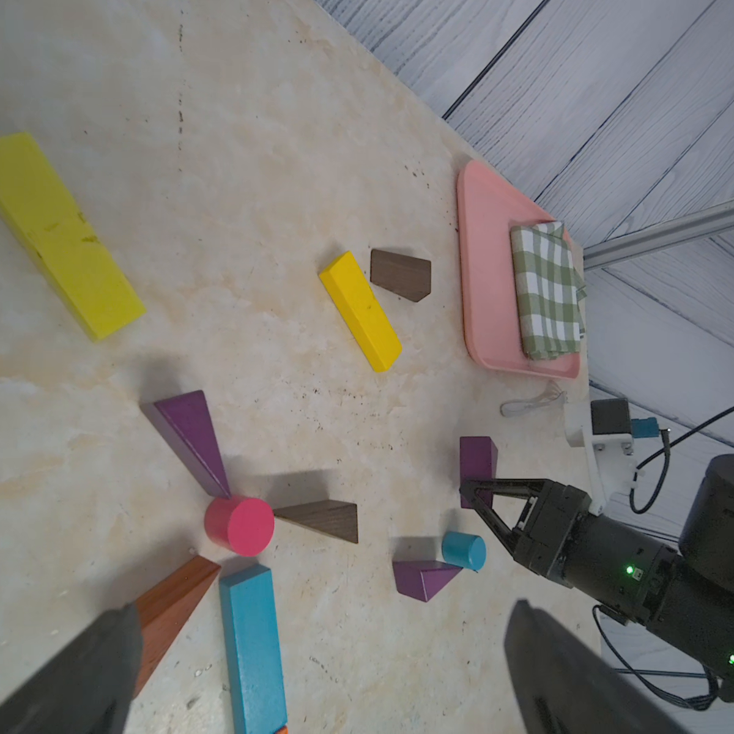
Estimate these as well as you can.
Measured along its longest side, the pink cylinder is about 40mm.
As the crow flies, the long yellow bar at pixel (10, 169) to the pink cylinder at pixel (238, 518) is 189mm.
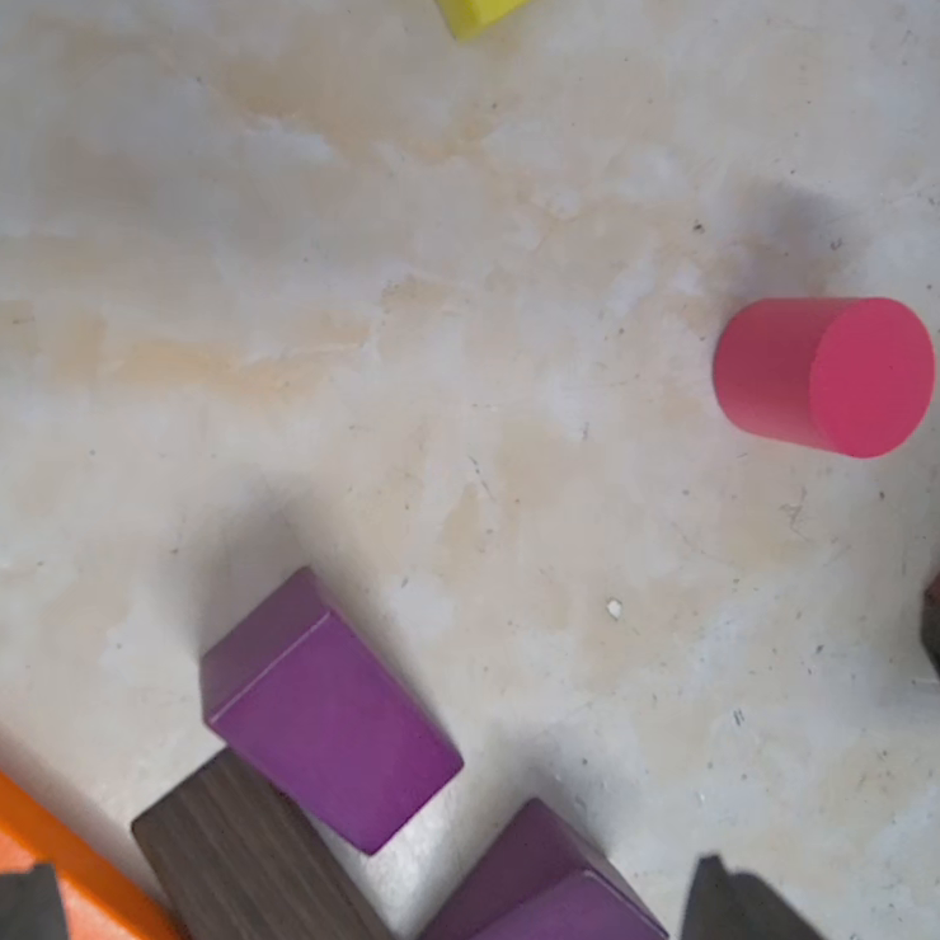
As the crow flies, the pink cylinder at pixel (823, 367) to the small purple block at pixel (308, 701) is 116mm.
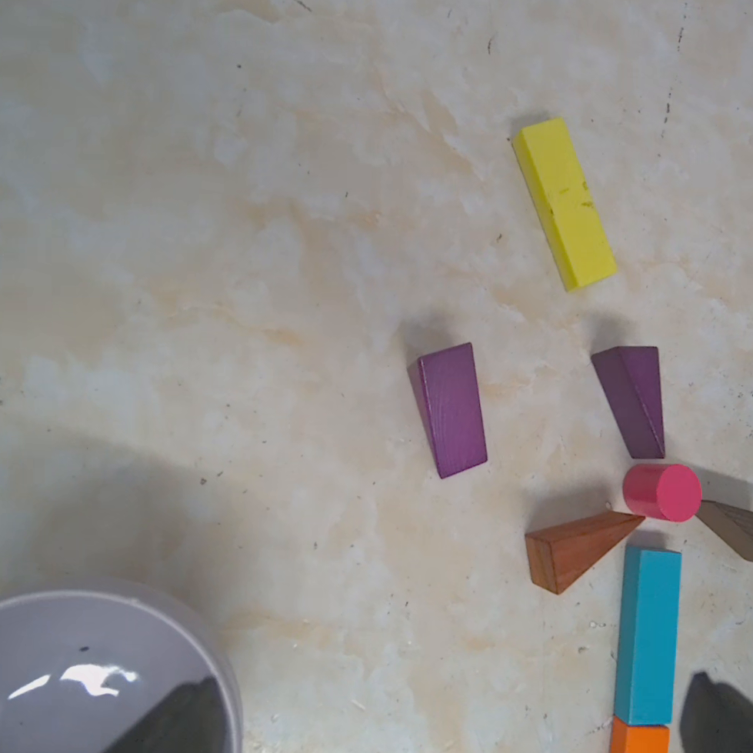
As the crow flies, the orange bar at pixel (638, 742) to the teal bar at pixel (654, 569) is 88mm.
